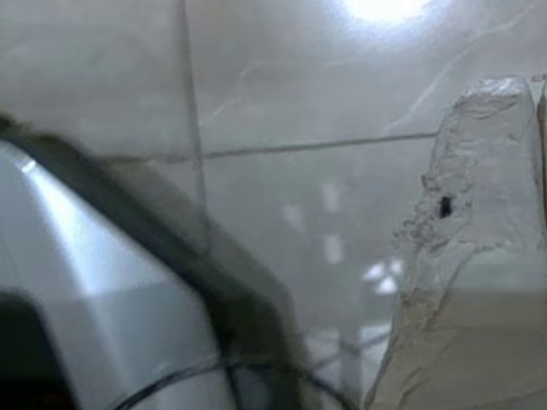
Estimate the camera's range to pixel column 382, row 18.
~64.5 cm

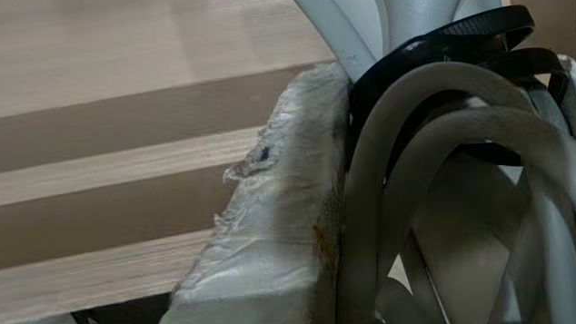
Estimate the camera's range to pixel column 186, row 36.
~39.2 cm

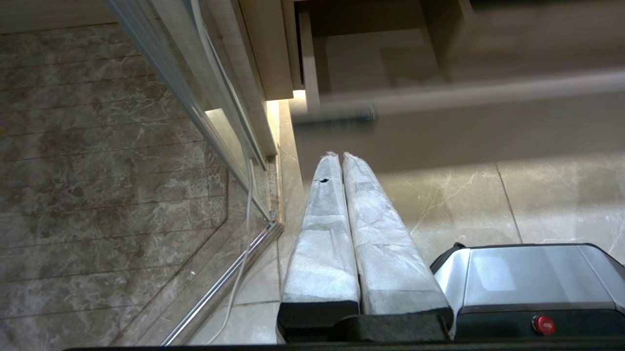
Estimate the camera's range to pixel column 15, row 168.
~71.7 cm

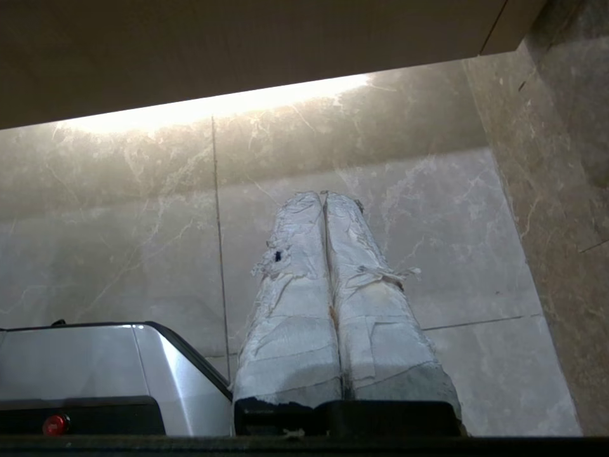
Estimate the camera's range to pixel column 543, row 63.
~61.4 cm

